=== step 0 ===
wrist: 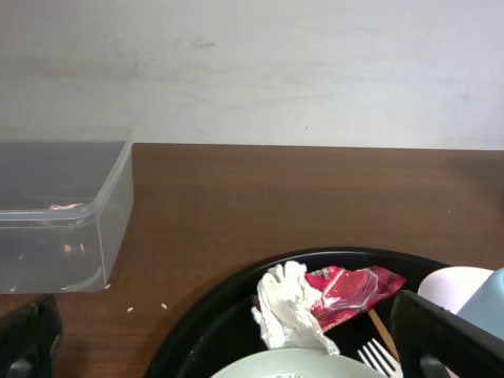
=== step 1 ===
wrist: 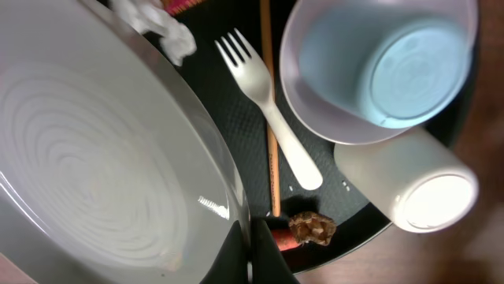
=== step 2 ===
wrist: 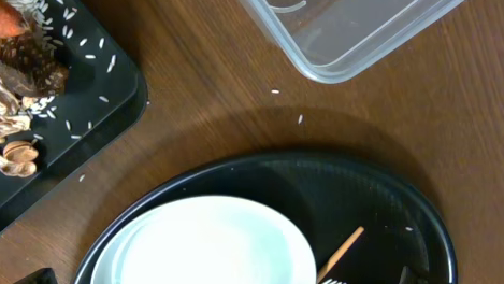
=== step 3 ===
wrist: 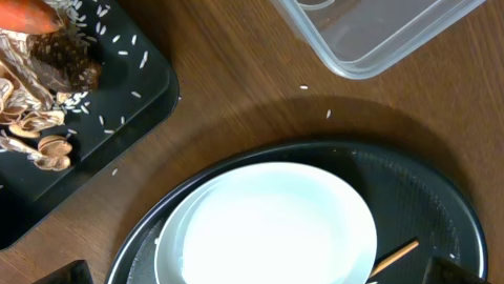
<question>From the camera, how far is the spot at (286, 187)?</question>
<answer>11.1 in</answer>
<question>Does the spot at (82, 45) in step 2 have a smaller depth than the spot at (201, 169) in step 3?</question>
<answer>Yep</answer>
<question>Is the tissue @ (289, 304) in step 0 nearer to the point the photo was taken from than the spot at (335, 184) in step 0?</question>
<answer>Yep</answer>
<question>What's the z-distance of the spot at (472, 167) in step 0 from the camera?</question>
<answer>23.0 in</answer>
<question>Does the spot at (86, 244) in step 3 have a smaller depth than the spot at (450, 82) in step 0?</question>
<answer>Yep</answer>
